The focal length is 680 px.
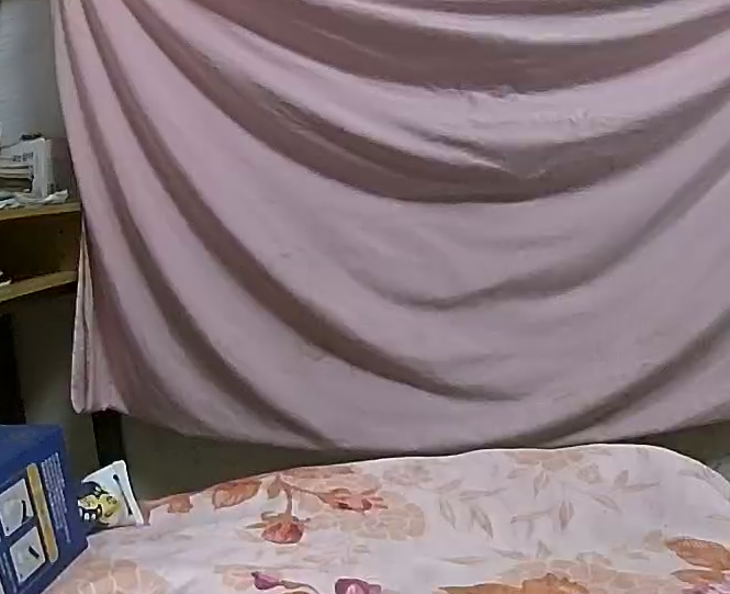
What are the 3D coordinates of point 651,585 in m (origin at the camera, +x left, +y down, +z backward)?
(-0.140, 0.142, -0.290)

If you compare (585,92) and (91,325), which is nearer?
(585,92)

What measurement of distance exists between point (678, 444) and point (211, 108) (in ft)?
3.759

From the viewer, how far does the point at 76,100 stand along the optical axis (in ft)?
4.019

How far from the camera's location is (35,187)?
1.273 meters

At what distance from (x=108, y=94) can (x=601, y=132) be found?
0.933 m

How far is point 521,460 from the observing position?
1.555 ft

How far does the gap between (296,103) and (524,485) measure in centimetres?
95.0

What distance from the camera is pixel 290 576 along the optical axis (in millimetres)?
315

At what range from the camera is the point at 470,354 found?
120.0 cm

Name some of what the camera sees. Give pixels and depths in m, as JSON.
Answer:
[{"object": "small white packet", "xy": [112, 497], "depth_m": 0.397}, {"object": "pink sheet", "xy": [508, 169], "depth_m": 1.183}]

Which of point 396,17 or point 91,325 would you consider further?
point 91,325

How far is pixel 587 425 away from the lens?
3.870 ft

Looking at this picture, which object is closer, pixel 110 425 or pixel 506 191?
pixel 506 191

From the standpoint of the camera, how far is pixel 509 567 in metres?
0.338

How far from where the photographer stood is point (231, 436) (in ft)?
4.119

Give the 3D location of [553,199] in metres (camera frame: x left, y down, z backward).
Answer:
(-0.333, -0.184, -1.188)

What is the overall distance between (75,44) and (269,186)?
1.736 ft
